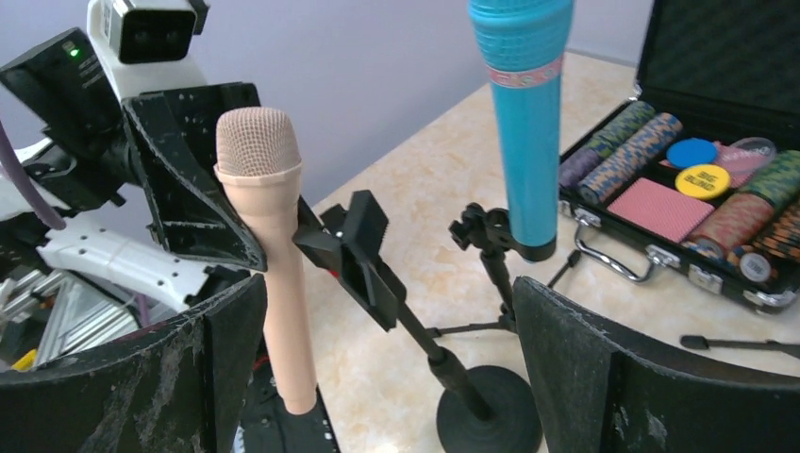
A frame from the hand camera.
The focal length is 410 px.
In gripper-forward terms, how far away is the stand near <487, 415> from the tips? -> 3.9 centimetres
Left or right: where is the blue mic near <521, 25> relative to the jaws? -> right
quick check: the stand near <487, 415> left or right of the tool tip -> right
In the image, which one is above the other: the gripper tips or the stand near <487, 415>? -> the gripper tips
